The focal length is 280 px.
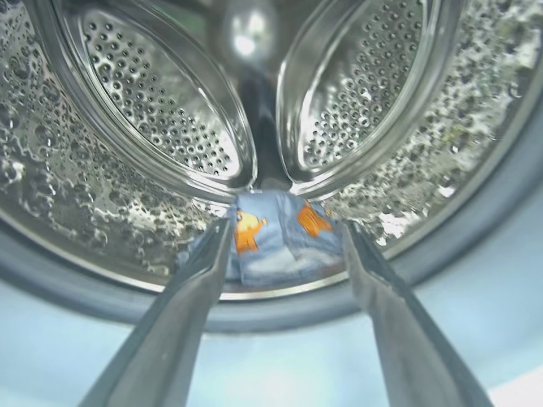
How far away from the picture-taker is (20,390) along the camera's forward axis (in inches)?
5.35

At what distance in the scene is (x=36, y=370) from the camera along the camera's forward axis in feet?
0.469

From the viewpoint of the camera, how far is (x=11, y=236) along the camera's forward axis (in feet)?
0.573

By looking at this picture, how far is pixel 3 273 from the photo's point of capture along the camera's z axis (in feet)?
0.529

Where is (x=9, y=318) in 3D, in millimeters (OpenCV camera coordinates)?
(-136, 60, 150)

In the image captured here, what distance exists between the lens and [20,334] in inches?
5.86

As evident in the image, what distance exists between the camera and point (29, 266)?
0.172m

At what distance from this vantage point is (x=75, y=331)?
6.34 inches

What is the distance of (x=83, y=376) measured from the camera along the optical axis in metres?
0.149

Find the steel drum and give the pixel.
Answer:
[48, 146]
